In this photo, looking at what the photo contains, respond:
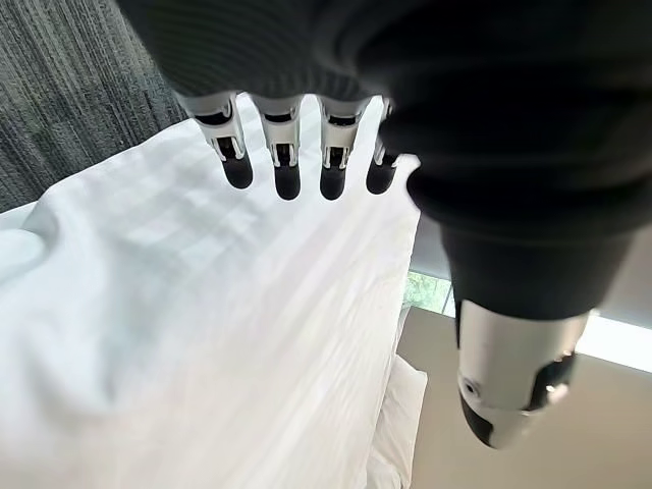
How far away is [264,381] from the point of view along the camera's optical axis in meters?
0.265

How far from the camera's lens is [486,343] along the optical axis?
0.078 metres

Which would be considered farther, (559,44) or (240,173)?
(240,173)

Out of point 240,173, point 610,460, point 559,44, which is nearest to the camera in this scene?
point 559,44

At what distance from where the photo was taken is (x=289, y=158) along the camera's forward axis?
162 mm

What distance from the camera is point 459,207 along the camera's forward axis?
6.1cm

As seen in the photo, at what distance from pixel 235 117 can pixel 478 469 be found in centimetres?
159.5

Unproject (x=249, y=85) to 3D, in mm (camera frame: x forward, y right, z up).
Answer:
(76, -20, 42)

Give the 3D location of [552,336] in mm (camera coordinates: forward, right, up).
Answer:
(69, 47, -16)

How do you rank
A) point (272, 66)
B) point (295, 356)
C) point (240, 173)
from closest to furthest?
point (272, 66)
point (240, 173)
point (295, 356)

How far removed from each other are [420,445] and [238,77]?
157.8cm

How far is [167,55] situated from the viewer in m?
0.069

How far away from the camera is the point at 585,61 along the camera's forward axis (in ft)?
0.141

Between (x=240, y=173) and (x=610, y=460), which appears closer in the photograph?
(x=240, y=173)

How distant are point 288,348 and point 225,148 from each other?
7.80 inches

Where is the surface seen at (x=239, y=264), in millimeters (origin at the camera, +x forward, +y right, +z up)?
(224, -65, -1)

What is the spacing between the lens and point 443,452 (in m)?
1.336

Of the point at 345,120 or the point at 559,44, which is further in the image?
the point at 345,120

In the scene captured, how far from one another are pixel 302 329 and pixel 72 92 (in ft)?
2.075

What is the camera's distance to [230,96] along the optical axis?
10.7 cm

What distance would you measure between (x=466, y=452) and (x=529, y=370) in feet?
5.114

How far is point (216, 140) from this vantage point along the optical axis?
136 mm

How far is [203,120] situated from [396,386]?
150.0cm
